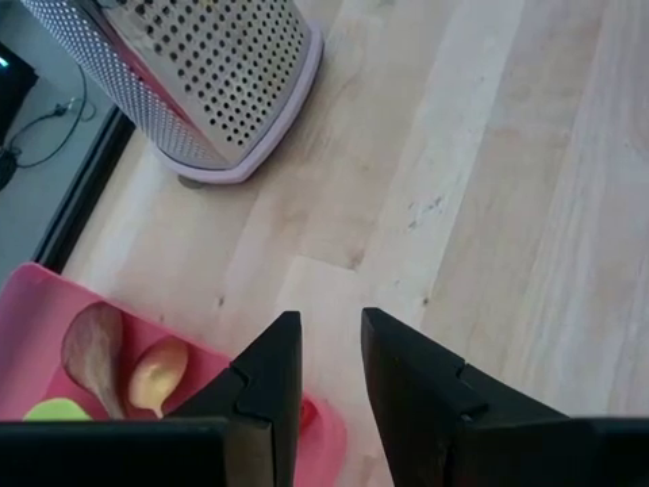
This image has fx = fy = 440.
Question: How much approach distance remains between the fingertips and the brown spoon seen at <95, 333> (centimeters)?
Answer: 18.7 cm more.

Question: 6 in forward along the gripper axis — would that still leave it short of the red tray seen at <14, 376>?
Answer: Yes.

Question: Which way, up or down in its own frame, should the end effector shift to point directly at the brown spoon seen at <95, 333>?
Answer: You'd move down.

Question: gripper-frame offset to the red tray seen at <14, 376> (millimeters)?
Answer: It's 230 mm left, 161 mm down and 196 mm forward in the gripper's frame.

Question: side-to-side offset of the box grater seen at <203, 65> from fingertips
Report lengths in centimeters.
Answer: It comes to 6.1 cm left.

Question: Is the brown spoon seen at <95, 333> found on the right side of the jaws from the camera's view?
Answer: No.

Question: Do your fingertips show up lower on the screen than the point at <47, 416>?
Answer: No.

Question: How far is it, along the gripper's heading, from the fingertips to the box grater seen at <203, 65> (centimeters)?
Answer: 18.9 cm or so.

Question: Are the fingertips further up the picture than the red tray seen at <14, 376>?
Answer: Yes.

